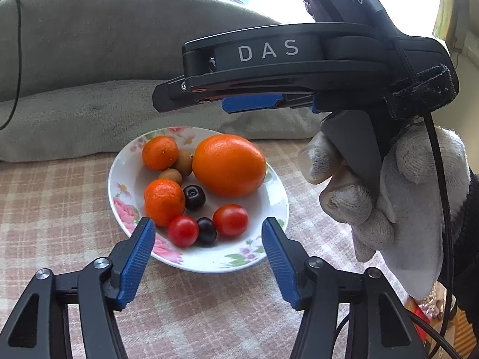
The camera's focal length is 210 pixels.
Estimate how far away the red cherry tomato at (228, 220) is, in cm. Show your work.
Real size ≈ 3.2 cm
Opposite edges: (212, 220), (248, 220)
Size in pixels = 248 - 212 = 36 px
Depth = focal length · real size / size in pixels = 210 · 3.2 / 36 = 18.7 cm
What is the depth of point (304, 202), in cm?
26.6
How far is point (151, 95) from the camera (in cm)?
24.6
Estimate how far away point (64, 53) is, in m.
0.176
